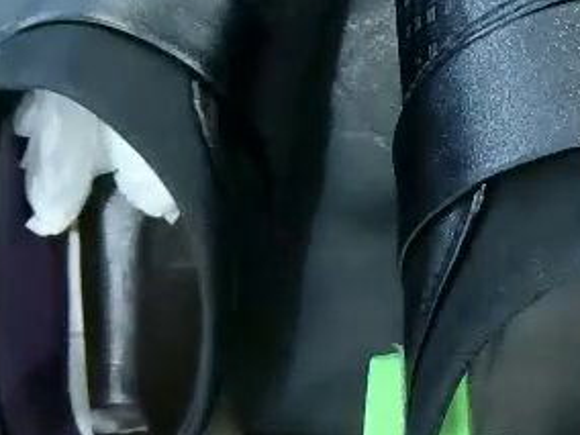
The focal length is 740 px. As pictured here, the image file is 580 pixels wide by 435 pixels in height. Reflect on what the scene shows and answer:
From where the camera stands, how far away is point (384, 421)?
12.4cm

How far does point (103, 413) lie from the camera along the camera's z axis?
0.200 meters

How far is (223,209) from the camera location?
15.3cm

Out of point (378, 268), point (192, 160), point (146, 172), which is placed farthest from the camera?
point (378, 268)

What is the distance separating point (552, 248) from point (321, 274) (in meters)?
0.147

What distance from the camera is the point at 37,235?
7.69 inches

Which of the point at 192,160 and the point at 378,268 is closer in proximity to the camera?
the point at 192,160

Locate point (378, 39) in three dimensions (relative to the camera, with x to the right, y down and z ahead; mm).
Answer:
(27, -56, 230)

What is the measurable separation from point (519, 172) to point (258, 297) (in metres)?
0.093

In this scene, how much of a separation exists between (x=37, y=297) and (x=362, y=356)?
103 millimetres

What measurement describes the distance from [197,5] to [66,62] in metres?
0.031

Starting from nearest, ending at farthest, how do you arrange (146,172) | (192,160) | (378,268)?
(192,160) → (146,172) → (378,268)

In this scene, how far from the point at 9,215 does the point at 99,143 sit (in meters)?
0.031

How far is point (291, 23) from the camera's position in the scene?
0.175m

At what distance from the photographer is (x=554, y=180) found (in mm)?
92

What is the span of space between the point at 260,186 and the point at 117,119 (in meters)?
0.042

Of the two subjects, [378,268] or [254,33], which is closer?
[254,33]

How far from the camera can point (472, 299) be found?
98 mm

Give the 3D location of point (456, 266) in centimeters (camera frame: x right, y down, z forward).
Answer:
(2.3, 0.7, 10.1)

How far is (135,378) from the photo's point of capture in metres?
0.200

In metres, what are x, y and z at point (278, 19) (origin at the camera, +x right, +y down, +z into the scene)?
(-0.003, -0.047, 0.171)

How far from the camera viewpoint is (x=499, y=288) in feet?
0.311
